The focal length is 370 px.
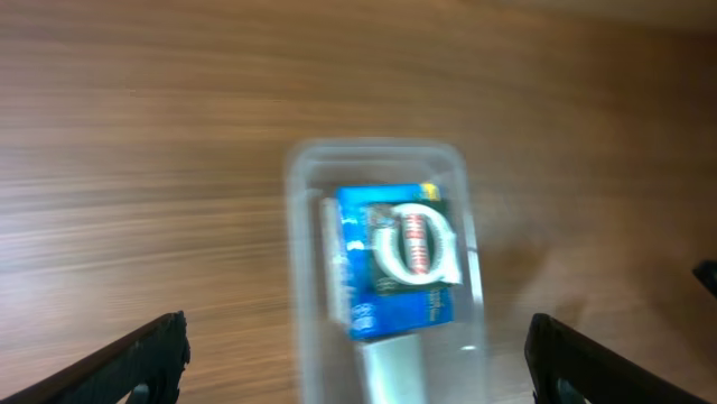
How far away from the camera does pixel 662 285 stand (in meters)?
0.467

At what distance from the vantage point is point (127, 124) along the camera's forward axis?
0.995ft

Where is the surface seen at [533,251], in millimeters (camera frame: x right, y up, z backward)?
(198, -55, -412)

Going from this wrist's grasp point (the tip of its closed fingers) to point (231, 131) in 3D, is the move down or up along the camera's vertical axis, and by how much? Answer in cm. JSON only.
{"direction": "up", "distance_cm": 9.8}

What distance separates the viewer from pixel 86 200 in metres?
0.287

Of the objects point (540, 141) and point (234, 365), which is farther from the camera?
point (540, 141)

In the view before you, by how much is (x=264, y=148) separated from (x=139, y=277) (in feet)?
0.489

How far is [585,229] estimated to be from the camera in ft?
1.445

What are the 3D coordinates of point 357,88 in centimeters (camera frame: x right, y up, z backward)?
(-0.2, 11.8, -37.4)

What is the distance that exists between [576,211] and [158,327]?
473mm

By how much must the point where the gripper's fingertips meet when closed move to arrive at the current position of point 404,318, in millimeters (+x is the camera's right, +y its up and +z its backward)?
(35, -53, -180)

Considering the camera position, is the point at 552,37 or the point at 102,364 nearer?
the point at 102,364

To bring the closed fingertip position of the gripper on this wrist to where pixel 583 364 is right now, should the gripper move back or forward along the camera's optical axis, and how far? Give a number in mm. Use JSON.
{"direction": "back", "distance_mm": 23}

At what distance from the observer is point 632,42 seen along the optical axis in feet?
1.708

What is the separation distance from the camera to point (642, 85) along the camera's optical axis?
0.514m

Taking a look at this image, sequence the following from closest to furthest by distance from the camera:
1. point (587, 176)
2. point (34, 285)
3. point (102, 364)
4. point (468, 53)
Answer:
1. point (102, 364)
2. point (34, 285)
3. point (468, 53)
4. point (587, 176)

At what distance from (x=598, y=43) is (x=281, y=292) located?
53.0 cm

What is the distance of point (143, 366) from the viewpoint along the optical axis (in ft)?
0.252

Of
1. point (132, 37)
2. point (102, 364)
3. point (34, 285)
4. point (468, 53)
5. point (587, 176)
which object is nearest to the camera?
point (102, 364)

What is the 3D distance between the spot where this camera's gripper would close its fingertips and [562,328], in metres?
0.049

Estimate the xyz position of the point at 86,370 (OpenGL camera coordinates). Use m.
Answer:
(-0.048, -0.030, -0.064)

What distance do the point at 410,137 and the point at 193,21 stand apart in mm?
235

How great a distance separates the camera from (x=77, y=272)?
27.8 cm

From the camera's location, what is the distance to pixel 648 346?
444 millimetres

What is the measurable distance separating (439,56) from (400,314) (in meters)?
0.291

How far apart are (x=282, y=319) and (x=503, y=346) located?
0.234 meters

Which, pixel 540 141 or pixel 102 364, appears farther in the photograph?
pixel 540 141
